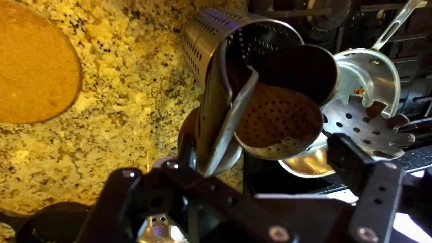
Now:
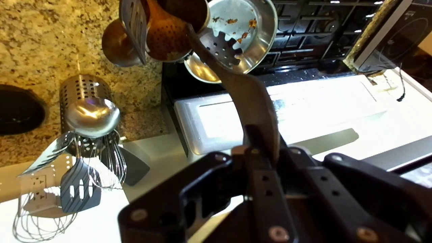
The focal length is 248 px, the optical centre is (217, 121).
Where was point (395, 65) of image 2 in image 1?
out of view
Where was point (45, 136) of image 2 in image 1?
out of view
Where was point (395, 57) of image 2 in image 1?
out of view
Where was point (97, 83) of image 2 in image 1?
hidden
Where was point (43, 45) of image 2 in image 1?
[109, 152]
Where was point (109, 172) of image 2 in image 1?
out of view
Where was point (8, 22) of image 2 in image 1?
[75, 131]
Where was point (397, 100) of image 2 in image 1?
out of view
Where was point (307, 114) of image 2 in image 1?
out of view
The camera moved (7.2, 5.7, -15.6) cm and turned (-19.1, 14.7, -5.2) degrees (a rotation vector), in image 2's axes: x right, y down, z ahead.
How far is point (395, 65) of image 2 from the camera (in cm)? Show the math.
Match in image 1: out of view, so can't triangulate
Depth ≈ 115.8 cm
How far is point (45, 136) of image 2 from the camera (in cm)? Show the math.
Match in image 1: out of view, so can't triangulate
Depth ≈ 68.1 cm
